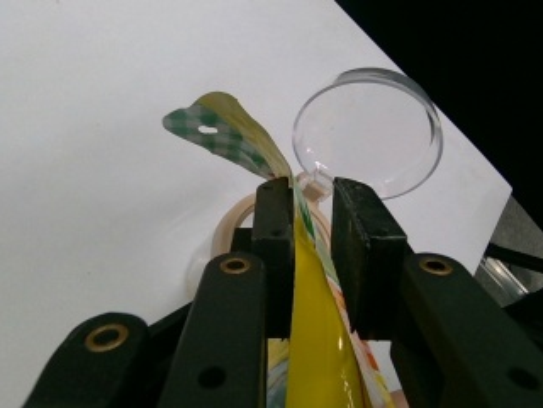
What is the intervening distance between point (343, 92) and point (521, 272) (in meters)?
1.58

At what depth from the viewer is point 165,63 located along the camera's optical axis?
34.5 cm

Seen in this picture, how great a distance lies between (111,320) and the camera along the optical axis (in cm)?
6.3

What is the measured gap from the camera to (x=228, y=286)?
6.9 centimetres

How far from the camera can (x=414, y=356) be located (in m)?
0.07

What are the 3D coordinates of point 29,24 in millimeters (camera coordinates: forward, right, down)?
(306, -201, -149)

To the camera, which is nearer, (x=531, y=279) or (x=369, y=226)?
(x=369, y=226)

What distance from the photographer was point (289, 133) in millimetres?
373

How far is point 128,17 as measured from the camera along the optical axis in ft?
1.14

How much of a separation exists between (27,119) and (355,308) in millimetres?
292

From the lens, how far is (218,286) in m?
0.07

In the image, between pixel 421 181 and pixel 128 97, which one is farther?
pixel 128 97

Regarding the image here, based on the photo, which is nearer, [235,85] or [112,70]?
[112,70]

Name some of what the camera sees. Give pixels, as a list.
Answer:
- clear round lid [369,131]

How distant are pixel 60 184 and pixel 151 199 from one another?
6.5 cm

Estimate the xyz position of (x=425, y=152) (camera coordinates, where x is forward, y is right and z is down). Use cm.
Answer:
(19.2, 8.1, -2.7)

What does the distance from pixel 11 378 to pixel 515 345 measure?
26.5 cm

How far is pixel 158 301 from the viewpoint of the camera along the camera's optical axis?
267mm
